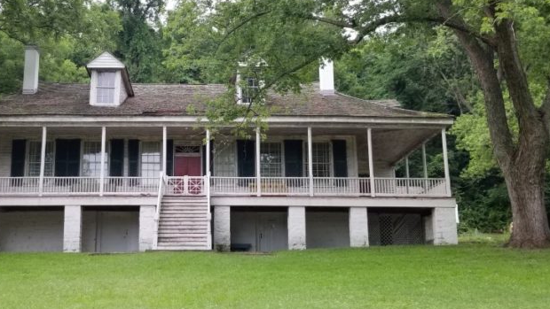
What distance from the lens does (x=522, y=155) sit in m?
15.9

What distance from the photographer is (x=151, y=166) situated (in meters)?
21.5

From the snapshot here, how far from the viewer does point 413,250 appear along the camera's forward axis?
54.5ft

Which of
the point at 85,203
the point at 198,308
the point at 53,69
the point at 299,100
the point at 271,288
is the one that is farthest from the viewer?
the point at 53,69

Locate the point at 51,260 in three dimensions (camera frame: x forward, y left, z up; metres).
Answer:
(14.78, 5.92, -2.83)

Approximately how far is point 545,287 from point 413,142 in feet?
41.7

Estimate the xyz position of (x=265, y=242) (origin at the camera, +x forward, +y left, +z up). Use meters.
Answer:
(21.12, 0.36, -3.20)

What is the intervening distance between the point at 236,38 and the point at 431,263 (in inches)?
292

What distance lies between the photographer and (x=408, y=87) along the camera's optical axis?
42416 mm

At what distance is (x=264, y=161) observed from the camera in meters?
22.2

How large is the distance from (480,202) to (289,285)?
29.5 meters

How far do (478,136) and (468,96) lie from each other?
12595 millimetres

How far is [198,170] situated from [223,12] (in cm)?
815

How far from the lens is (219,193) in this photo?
19634 mm

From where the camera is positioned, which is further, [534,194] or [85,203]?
[85,203]

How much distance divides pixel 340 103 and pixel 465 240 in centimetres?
801

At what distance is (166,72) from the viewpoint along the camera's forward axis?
45.1 meters

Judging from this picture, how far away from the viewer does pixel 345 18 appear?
1508 centimetres

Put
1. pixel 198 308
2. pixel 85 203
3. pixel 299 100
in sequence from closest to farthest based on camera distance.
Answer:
pixel 198 308 < pixel 85 203 < pixel 299 100

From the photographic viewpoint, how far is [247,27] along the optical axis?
49.5ft

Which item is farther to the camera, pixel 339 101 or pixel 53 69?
pixel 53 69

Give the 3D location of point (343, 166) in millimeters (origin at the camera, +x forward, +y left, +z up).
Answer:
(22282, -2565, -439)

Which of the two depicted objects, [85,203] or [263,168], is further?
[263,168]
